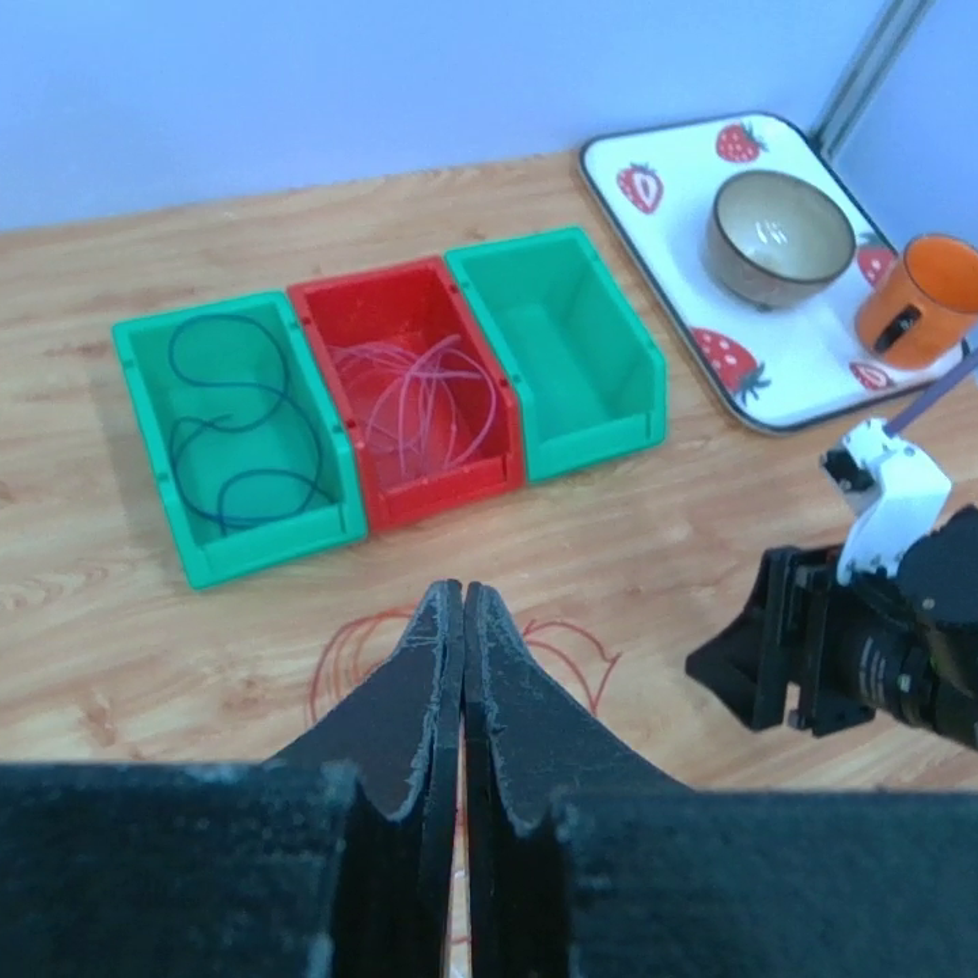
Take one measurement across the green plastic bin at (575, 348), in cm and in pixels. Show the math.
Physical span ≈ 18.5 cm
Opposite edges: (528, 236), (611, 457)
Span in the image = √((611 - 528)² + (457 - 236)²) = 236 px
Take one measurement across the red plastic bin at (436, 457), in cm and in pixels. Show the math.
Physical span ≈ 18.4 cm
Opposite edges: (375, 269), (457, 505)
Span in the image = √((457 - 375)² + (505 - 269)²) = 250 px
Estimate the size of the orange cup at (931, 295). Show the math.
Physical span ≈ 11.9 cm
Opposite edges: (874, 355), (976, 250)
Span in the image = √((976 - 874)² + (355 - 250)²) = 146 px
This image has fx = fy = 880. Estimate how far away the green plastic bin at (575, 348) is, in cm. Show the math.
Distance from the camera = focal length · physical span / span in the image = 880 · 18.5 / 236 = 69.0 cm
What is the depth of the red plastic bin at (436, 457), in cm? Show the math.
Distance from the camera = focal length · physical span / span in the image = 880 · 18.4 / 250 = 64.8 cm
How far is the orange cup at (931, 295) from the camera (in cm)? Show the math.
Distance from the camera = focal length · physical span / span in the image = 880 · 11.9 / 146 = 71.7 cm
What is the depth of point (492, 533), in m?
0.65
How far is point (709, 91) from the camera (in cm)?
86.5
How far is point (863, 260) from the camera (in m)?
0.85
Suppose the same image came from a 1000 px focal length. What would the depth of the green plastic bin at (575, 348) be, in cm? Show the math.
Distance from the camera = focal length · physical span / span in the image = 1000 · 18.5 / 236 = 78.4 cm
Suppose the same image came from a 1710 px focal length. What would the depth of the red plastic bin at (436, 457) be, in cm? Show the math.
Distance from the camera = focal length · physical span / span in the image = 1710 · 18.4 / 250 = 125.9 cm
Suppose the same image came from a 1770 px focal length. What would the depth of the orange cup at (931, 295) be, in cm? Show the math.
Distance from the camera = focal length · physical span / span in the image = 1770 · 11.9 / 146 = 144.3 cm
